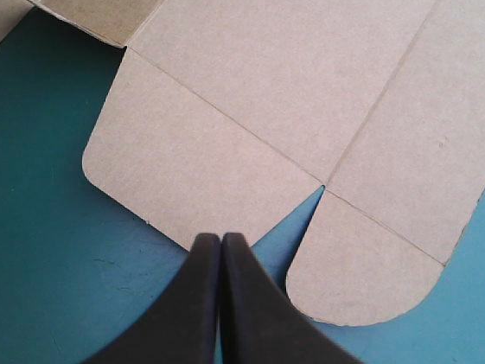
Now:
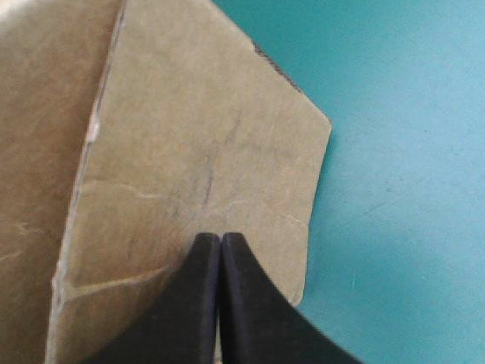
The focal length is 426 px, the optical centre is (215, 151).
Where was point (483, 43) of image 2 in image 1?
out of view
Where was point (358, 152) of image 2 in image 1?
out of view
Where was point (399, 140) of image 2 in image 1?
out of view
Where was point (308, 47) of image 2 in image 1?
out of view
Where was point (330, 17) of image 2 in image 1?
out of view
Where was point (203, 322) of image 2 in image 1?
on the gripper
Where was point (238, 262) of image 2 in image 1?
on the gripper
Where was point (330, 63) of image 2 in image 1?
out of view
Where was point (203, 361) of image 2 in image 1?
on the gripper
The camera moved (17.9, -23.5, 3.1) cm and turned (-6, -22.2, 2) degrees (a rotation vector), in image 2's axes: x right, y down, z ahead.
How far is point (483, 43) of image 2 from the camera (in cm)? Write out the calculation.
Match in image 1: out of view, so can't triangulate
Depth ~ 24.3 cm
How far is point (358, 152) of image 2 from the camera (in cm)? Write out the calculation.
Match in image 1: out of view, so can't triangulate
Depth ~ 25.6 cm
